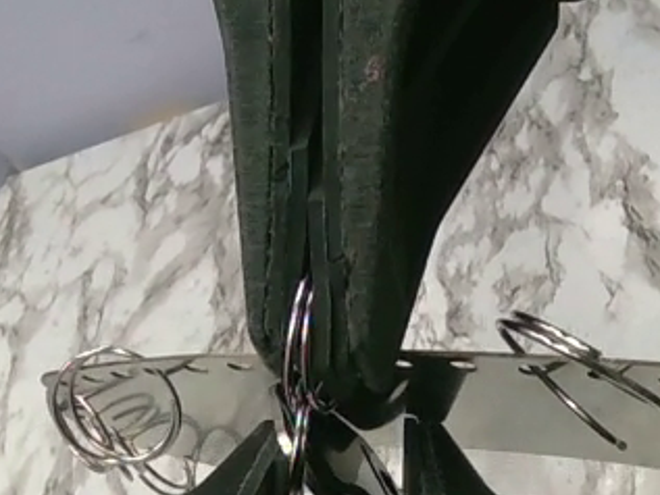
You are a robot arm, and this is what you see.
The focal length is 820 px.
how far is it the point at x=471, y=256 to the point at x=26, y=171
(in cm) Number only.
57.9
The point at x=26, y=171 vs the point at x=336, y=373: is the first one nearer the camera?
no
How far from the camera would you say the point at x=459, y=9 is? (in cm) Number only.
11.7
Check the photo: how much farther is the point at x=471, y=256 than the point at x=311, y=105? (in cm) Number only.
42.1
